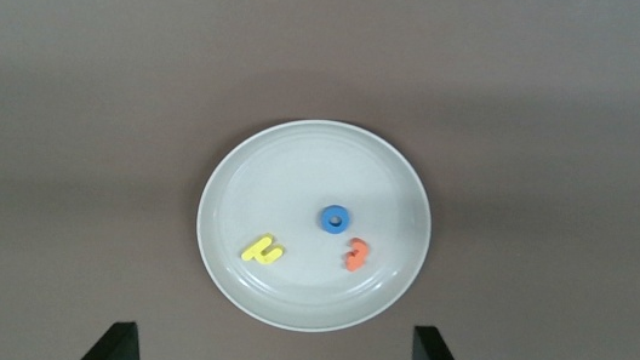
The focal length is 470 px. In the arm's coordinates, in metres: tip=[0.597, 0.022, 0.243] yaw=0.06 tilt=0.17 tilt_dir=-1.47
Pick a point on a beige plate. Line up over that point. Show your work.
Beige plate: at (284, 165)
Where the gripper would land: (292, 154)
Error right in the image ~ -0.008 m
Error up in the image ~ -0.010 m
Image right, in the arm's axes = (cos(yaw), sin(yaw)) = (cos(0.06), sin(0.06)) = (0.998, 0.060)
Image up, in the arm's axes = (-sin(yaw), cos(yaw)) = (-0.060, 0.998)
Move = error right * image right + error up * image up = -0.008 * (0.998, 0.060) + (-0.010) * (-0.060, 0.998) = (-0.007, -0.010) m
Target = tip + move = (0.597, 0.022) + (-0.007, -0.010) = (0.590, 0.012) m
Length of the move = sqrt((-0.007)**2 + (-0.010)**2) = 0.012 m
Already lined up (within 0.02 m)? 0.012 < 0.02, so yes
